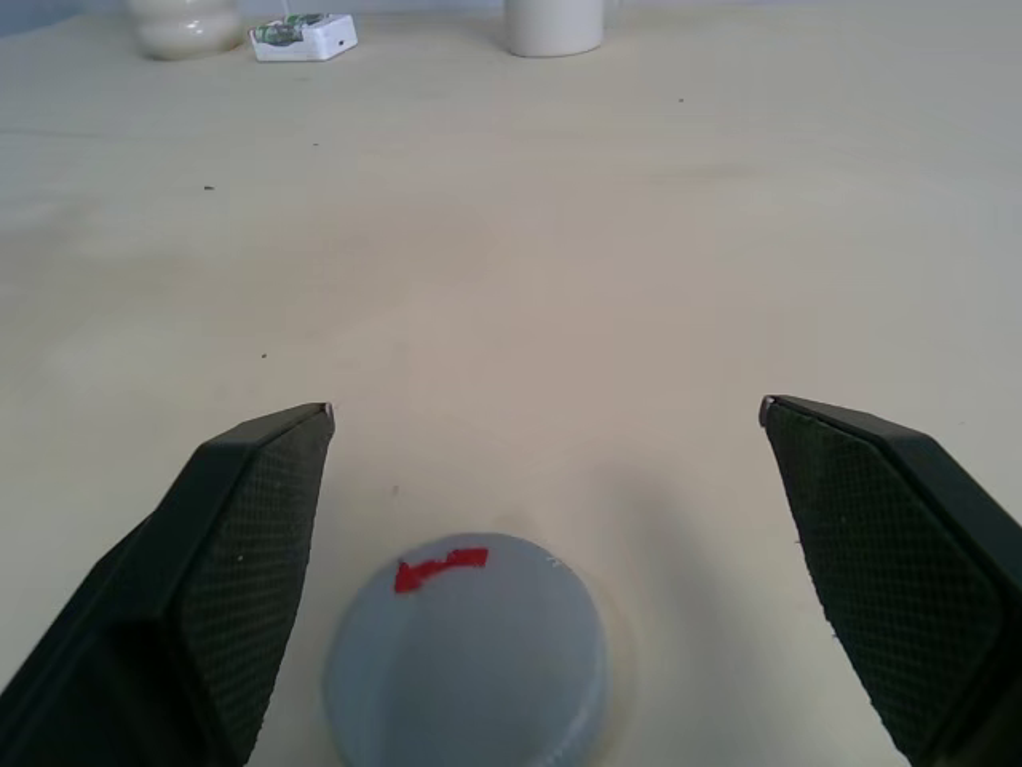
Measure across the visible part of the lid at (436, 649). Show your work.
Actual size ≈ 4.9 cm
Edges: (329, 649), (606, 649)
Size in pixels = 606 - 329 = 277 px
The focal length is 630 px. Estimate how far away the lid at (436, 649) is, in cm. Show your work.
Distance = focal length · actual size / size in pixels = 630 · 4.9 / 277 = 11.1 cm
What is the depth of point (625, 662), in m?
0.116
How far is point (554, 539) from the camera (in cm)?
14.1
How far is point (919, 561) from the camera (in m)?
0.065
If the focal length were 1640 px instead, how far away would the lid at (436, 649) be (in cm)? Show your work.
Distance = focal length · actual size / size in pixels = 1640 · 4.9 / 277 = 29.0 cm
